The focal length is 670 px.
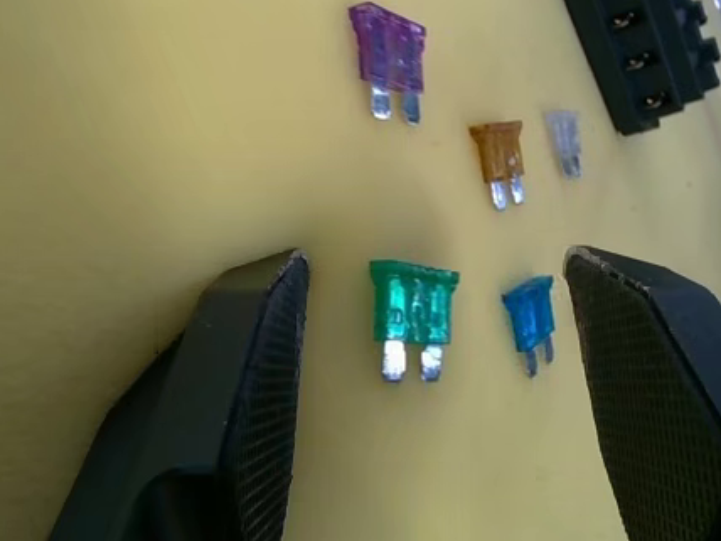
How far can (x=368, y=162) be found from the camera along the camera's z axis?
0.384 feet

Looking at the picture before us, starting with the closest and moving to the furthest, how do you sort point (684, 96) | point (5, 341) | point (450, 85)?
point (5, 341) < point (450, 85) < point (684, 96)

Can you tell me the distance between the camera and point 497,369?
0.139 m

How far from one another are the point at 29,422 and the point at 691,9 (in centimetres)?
25.2

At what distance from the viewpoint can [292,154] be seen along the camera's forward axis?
102 mm

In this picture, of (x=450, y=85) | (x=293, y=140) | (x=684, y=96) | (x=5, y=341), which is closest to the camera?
(x=5, y=341)

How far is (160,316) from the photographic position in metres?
0.079

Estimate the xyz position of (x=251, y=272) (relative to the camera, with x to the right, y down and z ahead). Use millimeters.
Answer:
(-13, 0, 80)

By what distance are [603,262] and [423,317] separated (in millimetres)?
36

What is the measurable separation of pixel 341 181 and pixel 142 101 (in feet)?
0.123

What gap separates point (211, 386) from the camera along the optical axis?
2.47 inches

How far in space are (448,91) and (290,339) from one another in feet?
0.285

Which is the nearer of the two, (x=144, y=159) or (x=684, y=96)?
(x=144, y=159)

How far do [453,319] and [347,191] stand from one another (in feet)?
0.114

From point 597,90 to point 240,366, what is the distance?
8.54 inches

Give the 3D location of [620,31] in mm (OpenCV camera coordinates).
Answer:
(93, -85, 230)

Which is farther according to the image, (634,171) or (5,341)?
(634,171)

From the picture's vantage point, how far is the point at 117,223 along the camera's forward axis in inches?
3.08

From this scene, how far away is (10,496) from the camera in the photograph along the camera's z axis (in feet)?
0.221

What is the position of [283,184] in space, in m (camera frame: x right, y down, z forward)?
(-0.011, -0.013, 0.100)

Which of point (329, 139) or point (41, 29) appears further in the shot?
point (329, 139)

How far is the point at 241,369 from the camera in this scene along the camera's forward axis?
0.064 meters

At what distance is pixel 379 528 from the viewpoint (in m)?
0.101
